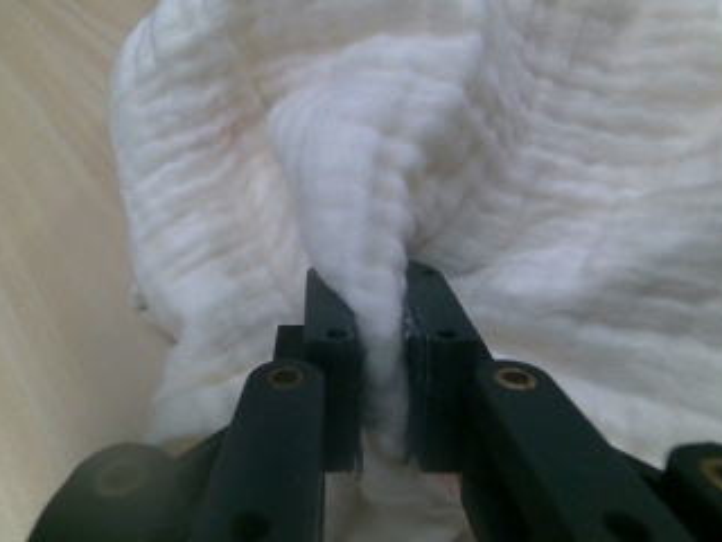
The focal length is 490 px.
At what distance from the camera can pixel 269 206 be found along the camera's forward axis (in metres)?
0.129

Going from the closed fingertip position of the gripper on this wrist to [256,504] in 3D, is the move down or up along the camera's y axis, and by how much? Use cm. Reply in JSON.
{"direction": "down", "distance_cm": 1.7}

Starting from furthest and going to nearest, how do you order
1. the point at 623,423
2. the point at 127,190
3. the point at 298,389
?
1. the point at 127,190
2. the point at 623,423
3. the point at 298,389

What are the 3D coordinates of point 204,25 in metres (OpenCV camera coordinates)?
(-0.043, -0.067, 0.131)

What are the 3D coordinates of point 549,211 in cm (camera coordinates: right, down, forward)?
(4.9, -1.6, 13.1)

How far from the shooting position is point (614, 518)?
1.97 inches

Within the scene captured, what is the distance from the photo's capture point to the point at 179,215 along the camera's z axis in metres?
0.131

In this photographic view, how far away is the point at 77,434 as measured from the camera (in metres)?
0.116

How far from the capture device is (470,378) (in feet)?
0.247

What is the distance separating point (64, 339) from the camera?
0.128 metres

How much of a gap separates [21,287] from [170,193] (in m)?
0.054

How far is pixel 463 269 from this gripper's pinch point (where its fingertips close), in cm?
2.6

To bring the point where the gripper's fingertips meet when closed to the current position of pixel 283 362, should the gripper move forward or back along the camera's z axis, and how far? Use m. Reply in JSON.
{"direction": "back", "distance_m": 0.040}

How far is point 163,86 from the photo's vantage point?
13.6 cm

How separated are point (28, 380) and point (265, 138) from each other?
9.4 cm

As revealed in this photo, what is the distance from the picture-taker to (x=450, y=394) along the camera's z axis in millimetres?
77

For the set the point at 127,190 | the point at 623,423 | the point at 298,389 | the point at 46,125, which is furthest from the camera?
the point at 46,125

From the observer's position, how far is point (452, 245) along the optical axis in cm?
12.3

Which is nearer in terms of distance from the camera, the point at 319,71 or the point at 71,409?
the point at 71,409

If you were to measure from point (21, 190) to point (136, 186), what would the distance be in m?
0.050

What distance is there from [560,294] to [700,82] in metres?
0.099

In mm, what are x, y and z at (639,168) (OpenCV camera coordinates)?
(76, -28, 139)

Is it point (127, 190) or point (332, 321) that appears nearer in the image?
point (332, 321)

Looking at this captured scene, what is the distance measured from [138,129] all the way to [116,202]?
0.074ft

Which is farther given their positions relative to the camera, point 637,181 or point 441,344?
point 637,181

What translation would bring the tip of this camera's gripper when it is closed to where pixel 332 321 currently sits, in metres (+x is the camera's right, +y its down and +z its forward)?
(-0.006, 0.002, -0.030)
